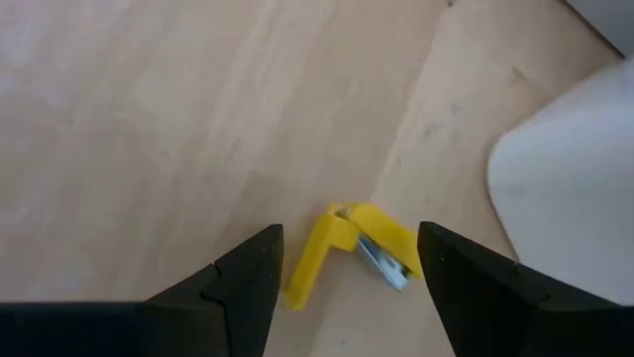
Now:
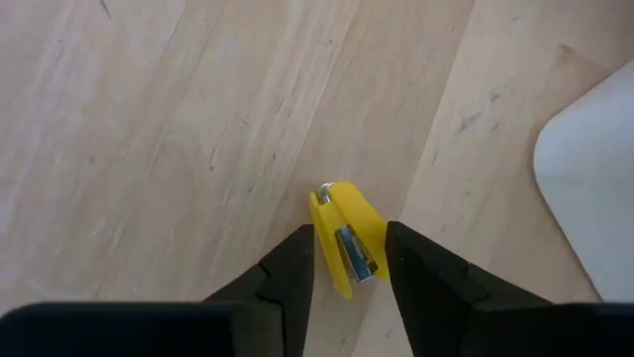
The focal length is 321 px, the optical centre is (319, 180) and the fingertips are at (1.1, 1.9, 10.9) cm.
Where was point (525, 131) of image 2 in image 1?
[480, 144]
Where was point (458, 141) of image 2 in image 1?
[421, 147]
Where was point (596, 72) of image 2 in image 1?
[541, 96]
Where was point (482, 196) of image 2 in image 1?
[441, 204]
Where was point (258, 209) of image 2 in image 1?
[216, 202]
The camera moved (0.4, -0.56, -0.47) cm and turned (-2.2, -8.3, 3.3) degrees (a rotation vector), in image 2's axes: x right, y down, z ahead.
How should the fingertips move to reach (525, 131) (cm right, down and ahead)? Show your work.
Same point in image 1: (480, 144)
Lens distortion: small, but there's too little parallax to triangulate reliably
Depth by eye ≈ 14.2 cm
Right of the camera = (x - centre x) * depth / focal length = (525 - 319) * 14.2 / 321 = 9.1 cm
Down from the camera = (y - centre y) * depth / focal length = (131 - 180) * 14.2 / 321 = -2.2 cm
Offset = (right, down, depth) - fingertips = (9.1, -2.2, 14.2) - (1.1, 1.9, 10.9) = (8.0, -4.1, 3.3) cm
Between the fingers? no
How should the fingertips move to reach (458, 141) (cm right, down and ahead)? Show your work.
Same point in image 1: (421, 147)
Lens distortion: small
Corrected for the turn = (421, 147) rotated by (2.2, 8.3, -3.3) degrees = (473, 125)
Disparity in y = 125 - 141 = -16 px
Pixels from centre = 125 - 180 = -55 px
Depth = (focal length * move down - pixels from centre * move ahead) / disparity = (321 * (-0.56) - (-55) * (-0.47)) / (-16) = (-179.76 - 25.85) / (-16) = -205.61 / (-16) = 12.9 cm
Right of the camera = (x - centre x) * depth / focal length = (458 - 319) * 12.9 / 321 = 5.6 cm
Down from the camera = (y - centre y) * depth / focal length = (141 - 180) * 12.9 / 321 = -1.6 cm
Offset = (right, down, depth) - fingertips = (5.6, -1.6, 12.9) - (1.1, 1.9, 10.9) = (4.5, -3.5, 2.0) cm
Between the fingers? no
